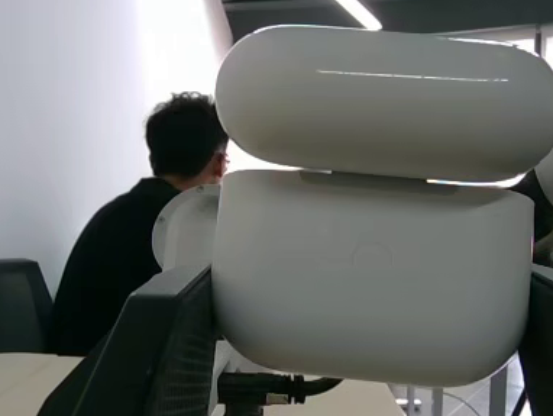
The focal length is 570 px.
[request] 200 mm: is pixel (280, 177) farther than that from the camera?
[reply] no
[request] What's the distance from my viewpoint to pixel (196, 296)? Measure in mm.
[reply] 86 mm
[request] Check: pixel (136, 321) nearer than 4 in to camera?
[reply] yes
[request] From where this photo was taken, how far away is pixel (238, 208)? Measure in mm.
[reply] 93 mm
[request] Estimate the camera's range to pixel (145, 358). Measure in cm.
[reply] 6.8 cm
